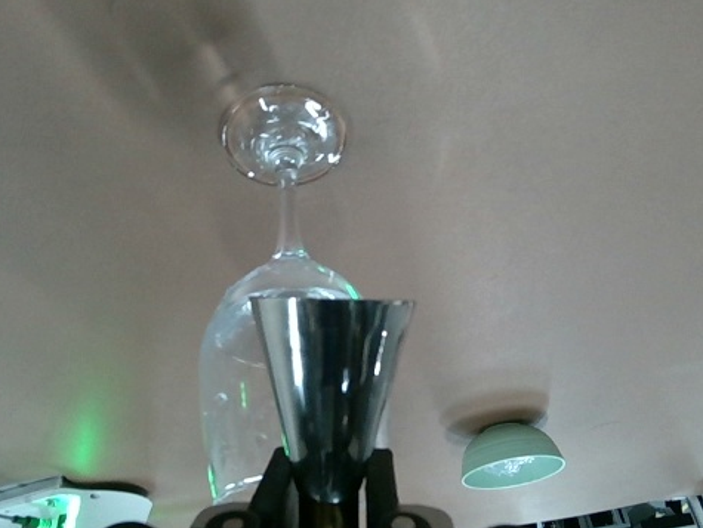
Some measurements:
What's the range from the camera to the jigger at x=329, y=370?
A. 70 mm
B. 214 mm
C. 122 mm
C. 122 mm
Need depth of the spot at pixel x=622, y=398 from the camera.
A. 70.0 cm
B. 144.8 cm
A. 70.0 cm
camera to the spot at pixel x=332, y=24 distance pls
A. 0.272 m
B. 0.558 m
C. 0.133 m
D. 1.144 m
A. 0.272 m
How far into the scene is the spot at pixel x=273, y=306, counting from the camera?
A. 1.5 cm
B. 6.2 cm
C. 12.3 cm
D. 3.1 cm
C. 12.3 cm
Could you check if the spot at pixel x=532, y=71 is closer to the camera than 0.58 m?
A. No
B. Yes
B. Yes
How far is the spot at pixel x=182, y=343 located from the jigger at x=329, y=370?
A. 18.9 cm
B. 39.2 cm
B. 39.2 cm
